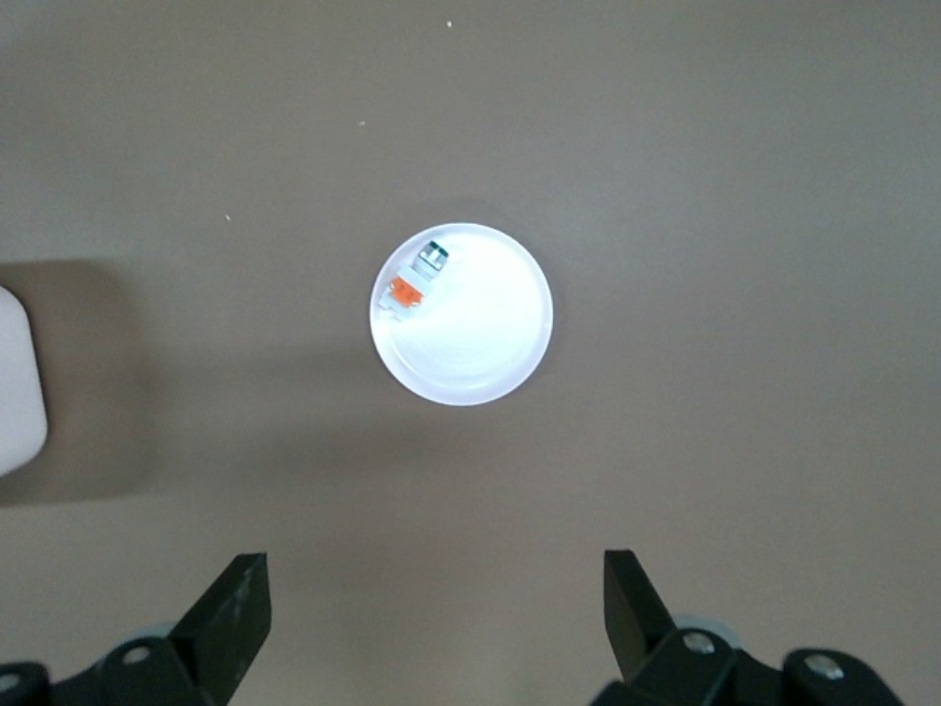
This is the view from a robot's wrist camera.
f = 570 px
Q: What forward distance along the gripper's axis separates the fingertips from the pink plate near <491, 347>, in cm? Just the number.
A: 43.2
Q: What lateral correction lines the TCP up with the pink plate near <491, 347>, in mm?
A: right: 34
